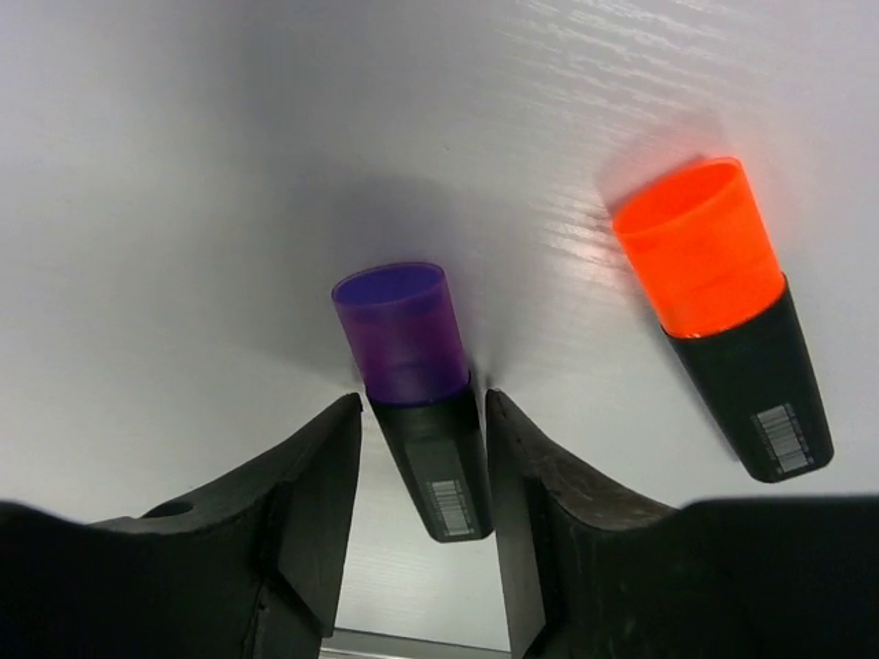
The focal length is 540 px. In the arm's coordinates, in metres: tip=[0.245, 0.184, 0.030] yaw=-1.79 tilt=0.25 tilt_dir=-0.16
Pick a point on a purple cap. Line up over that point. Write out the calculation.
Purple cap: pixel (394, 309)
Where the gripper would land: (423, 403)
Error right in the picture: about -0.005 m
Error up in the picture: about 0.039 m
Picture right, in the arm's axes = (cos(yaw), sin(yaw)) = (cos(-1.79), sin(-1.79)) = (-0.217, -0.976)
Picture up, in the arm's axes = (-sin(yaw), cos(yaw)) = (0.976, -0.217)
Move = error right * picture right + error up * picture up = -0.005 * (-0.217, -0.976) + 0.039 * (0.976, -0.217) = (0.039, -0.004) m
Target = tip + move = (0.245, 0.184) + (0.039, -0.004) = (0.284, 0.180) m
Distance to move = sqrt(0.039^2 + (-0.004)^2) = 0.039 m
Already lined up (within 0.02 m)? 0.039 >= 0.02, so no
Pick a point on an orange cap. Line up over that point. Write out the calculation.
Orange cap: pixel (691, 232)
Where the gripper would land: (423, 403)
Error right in the picture: about 0.055 m
Error up in the picture: about 0.055 m
Picture right, in the arm's axes = (cos(yaw), sin(yaw)) = (cos(-1.79), sin(-1.79)) = (-0.217, -0.976)
Picture up, in the arm's axes = (-sin(yaw), cos(yaw)) = (0.976, -0.217)
Move = error right * picture right + error up * picture up = 0.055 * (-0.217, -0.976) + 0.055 * (0.976, -0.217) = (0.042, -0.066) m
Target = tip + move = (0.245, 0.184) + (0.042, -0.066) = (0.287, 0.118) m
Distance to move = sqrt(0.042^2 + (-0.066)^2) = 0.078 m
Already lined up (within 0.02 m)? 0.078 >= 0.02, so no
